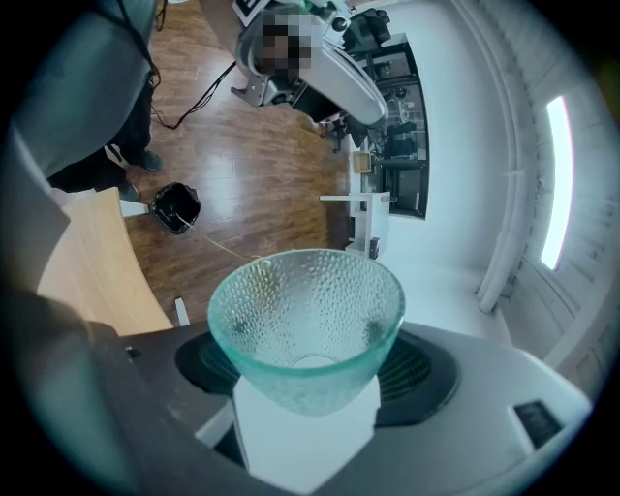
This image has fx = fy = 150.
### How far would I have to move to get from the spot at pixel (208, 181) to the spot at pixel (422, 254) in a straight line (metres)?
Looks like 2.926 metres.

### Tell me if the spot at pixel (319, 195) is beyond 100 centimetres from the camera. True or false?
true

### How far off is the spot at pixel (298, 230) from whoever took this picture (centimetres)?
Estimated at 178.2 centimetres.

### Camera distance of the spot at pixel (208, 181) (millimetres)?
Roughly 957 millimetres from the viewpoint.

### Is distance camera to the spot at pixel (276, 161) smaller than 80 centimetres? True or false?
false

